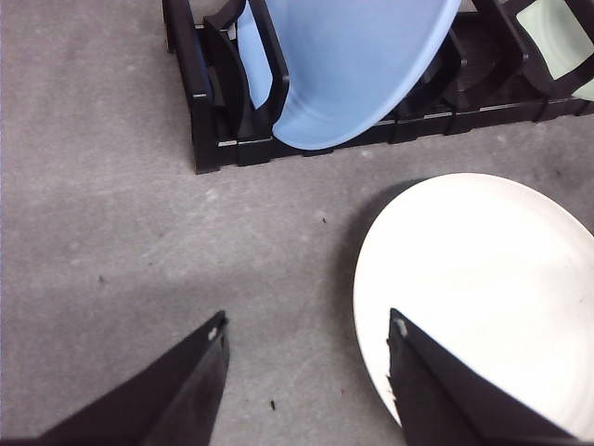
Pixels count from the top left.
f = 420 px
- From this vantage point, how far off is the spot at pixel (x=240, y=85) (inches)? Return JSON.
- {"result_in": 11.8}
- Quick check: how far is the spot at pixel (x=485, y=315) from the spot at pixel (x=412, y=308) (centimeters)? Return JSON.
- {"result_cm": 5.5}
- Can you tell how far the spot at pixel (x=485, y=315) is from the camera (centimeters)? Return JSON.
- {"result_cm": 29.7}
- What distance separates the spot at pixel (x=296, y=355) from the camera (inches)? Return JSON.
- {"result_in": 10.3}
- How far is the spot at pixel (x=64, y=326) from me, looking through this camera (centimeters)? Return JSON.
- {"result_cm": 24.0}
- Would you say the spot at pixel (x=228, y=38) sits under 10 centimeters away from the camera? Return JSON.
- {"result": false}
